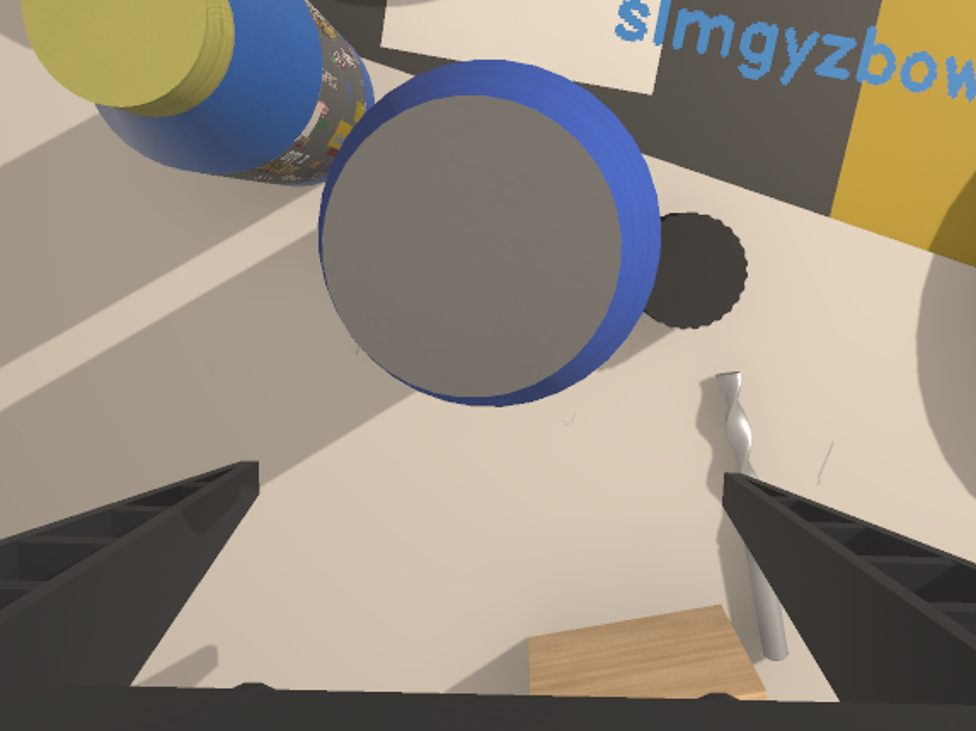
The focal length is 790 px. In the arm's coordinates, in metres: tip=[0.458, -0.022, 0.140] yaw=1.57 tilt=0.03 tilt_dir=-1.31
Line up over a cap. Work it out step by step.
Cap: at (695, 271)
Where the gripper would land: (502, 376)
Offset right in the image ≈ 0.052 m
Offset up in the image ≈ 0.035 m
Image right, in the arm's axes = (cos(yaw), sin(yaw)) = (cos(1.57), sin(1.57)) = (0.001, 1.000)
Image up, in the arm's axes = (-sin(yaw), cos(yaw)) = (-1.000, 0.001)
Move = offset right × image right + offset up × image up = 0.052 × (0.001, 1.000) + 0.035 × (-1.000, 0.001) = (-0.035, 0.052) m
New position = tip + move = (0.458, -0.022) + (-0.035, 0.052) = (0.423, 0.030) m
Distance to move = √((-0.035)² + 0.052²) = 0.063 m
Lined up before moving (within 0.02 m)? 0.063 ≥ 0.02, so no
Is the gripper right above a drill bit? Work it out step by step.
Drill bit: at (758, 585)
Where the gripper would land: (502, 376)
Offset right in the image ≈ 0.082 m
Offset up in the image ≈ -0.062 m
Image right, in the arm's axes = (cos(yaw), sin(yaw)) = (cos(1.57), sin(1.57)) = (0.001, 1.000)
Image up, in the arm's axes = (-sin(yaw), cos(yaw)) = (-1.000, 0.001)
Move = offset right × image right + offset up × image up = 0.082 × (0.001, 1.000) + (-0.062) × (-1.000, 0.001) = (0.062, 0.082) m
New position = tip + move = (0.458, -0.022) + (0.062, 0.082) = (0.520, 0.060) m
Distance to move = √(0.062² + 0.082²) = 0.103 m
Lined up (within 0.02 m)? 0.103 ≥ 0.02, so no
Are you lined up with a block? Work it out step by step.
Block: at (646, 658)
Where the gripper would land: (502, 376)
Offset right in the image ≈ 0.045 m
Offset up in the image ≈ -0.078 m
Image right, in the arm's axes = (cos(yaw), sin(yaw)) = (cos(1.57), sin(1.57)) = (0.001, 1.000)
Image up, in the arm's axes = (-sin(yaw), cos(yaw)) = (-1.000, 0.001)
Move = offset right × image right + offset up × image up = 0.045 × (0.001, 1.000) + (-0.078) × (-1.000, 0.001) = (0.078, 0.045) m
New position = tip + move = (0.458, -0.022) + (0.078, 0.045) = (0.536, 0.023) m
Distance to move = √(0.078² + 0.045²) = 0.090 m
Lined up (within 0.02 m)? 0.090 ≥ 0.02, so no
